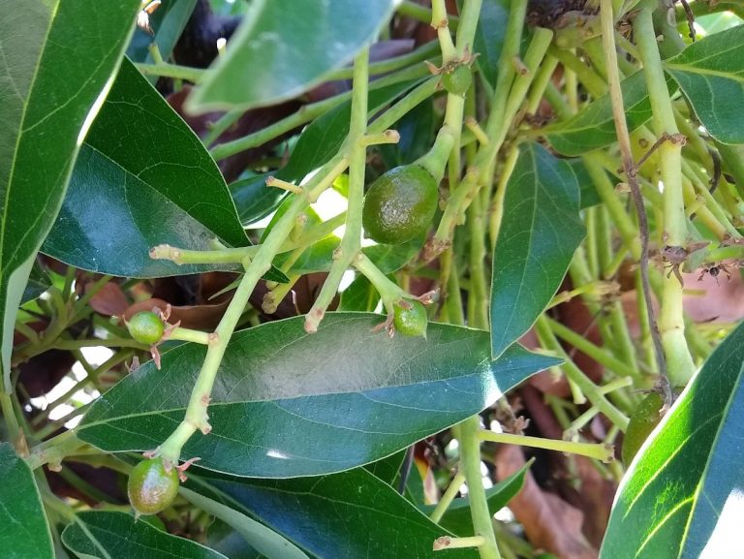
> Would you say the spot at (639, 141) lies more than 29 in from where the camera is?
nope
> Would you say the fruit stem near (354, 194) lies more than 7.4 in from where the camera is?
yep
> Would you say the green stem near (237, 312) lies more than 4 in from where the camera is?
yep
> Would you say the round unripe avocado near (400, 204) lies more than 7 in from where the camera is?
yep
